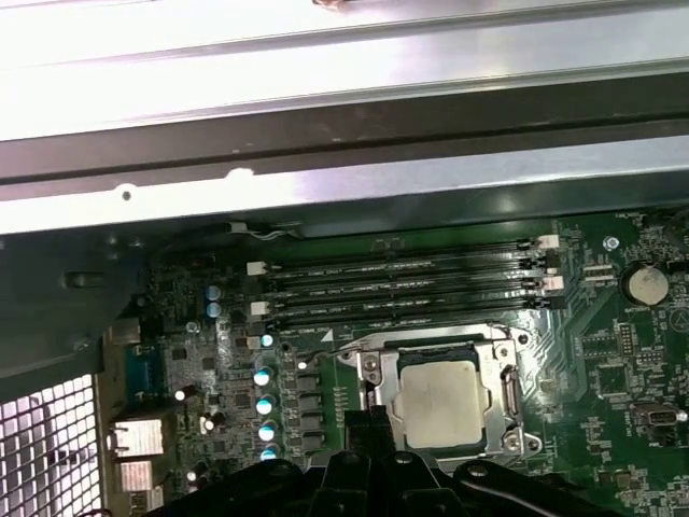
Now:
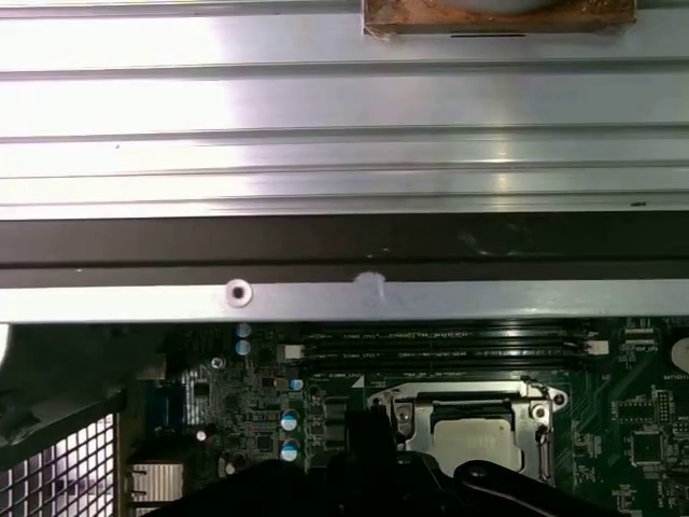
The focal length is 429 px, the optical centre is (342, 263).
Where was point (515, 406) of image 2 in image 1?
[478, 348]
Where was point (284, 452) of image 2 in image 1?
[259, 406]
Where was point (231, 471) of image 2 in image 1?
[211, 426]
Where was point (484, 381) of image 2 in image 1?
[448, 326]
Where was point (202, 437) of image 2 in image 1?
[181, 397]
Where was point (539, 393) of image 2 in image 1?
[503, 334]
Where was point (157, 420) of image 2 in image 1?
[138, 383]
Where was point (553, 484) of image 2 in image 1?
[521, 421]
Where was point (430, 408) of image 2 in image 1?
[395, 355]
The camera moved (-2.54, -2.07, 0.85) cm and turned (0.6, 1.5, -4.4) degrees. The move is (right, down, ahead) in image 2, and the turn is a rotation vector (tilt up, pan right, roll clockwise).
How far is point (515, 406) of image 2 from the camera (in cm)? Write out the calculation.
Same point in image 1: (478, 348)
Lens distortion: small
With the camera's turn undone = (478, 348) rotated by (-0.6, -1.5, 4.4) degrees = (459, 362)
Disparity in x = 459 - 515 = -56 px
Pixels from centre = 459 - 342 = 117 px
Depth = (focal length · move right - pixels from centre · move ahead) / disparity = (429 · (-2.54) - 117 · 0.85) / (-56) = (-1089.66 - 99.45) / (-56) = -1189.11 / (-56) = 21.2 cm
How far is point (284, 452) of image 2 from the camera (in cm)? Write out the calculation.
Same point in image 1: (259, 406)
Lens distortion: small
With the camera's turn undone = (259, 406) rotated by (-0.6, -1.5, 4.4) degrees = (236, 405)
Disparity in x = 236 - 284 = -48 px
Pixels from centre = 236 - 342 = -106 px
Depth = (focal length · move right - pixels from centre · move ahead) / disparity = (429 · (-2.54) - (-106) · 0.85) / (-48) = (-1089.66 - (-90.1)) / (-48) = -999.56 / (-48) = 20.8 cm
